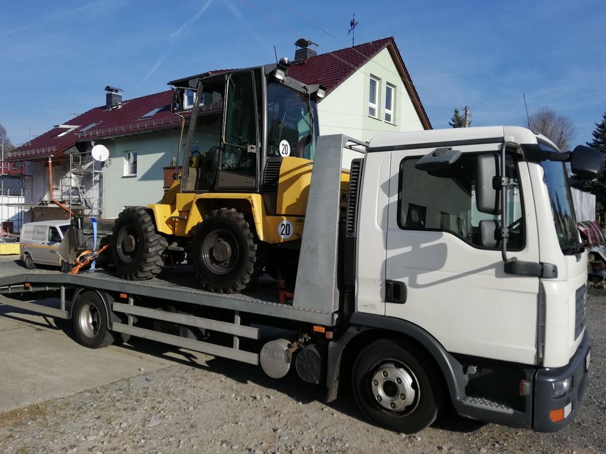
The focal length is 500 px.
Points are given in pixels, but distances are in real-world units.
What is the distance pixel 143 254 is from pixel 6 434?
8.03 feet

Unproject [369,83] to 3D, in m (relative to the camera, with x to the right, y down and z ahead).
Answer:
(2.58, -5.57, 19.53)

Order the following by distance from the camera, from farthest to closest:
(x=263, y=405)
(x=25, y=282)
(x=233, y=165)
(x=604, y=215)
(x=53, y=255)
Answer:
(x=604, y=215), (x=53, y=255), (x=25, y=282), (x=233, y=165), (x=263, y=405)

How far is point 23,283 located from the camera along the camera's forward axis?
7754mm

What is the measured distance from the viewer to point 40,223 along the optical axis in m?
16.8

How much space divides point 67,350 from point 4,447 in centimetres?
303

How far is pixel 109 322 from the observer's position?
257 inches

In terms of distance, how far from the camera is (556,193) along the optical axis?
12.7 ft

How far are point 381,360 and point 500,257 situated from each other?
1.29m

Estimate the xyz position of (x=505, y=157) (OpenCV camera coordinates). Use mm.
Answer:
(1460, -499, 3651)

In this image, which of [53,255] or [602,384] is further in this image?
[53,255]

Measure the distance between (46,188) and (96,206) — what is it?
6298 millimetres

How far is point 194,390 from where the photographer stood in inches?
206

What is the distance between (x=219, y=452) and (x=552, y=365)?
2.50 meters

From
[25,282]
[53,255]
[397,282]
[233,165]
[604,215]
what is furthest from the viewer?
[604,215]

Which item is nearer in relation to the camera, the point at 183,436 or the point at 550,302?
the point at 550,302

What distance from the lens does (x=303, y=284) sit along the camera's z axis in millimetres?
4477

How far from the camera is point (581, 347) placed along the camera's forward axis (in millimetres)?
4022

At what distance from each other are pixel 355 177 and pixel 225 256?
1.69 m

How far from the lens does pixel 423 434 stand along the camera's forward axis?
13.8 ft

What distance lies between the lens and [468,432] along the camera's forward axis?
424 centimetres

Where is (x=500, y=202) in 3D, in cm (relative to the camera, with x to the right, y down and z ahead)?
(139, -17, 356)

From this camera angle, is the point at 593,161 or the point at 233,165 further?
the point at 233,165
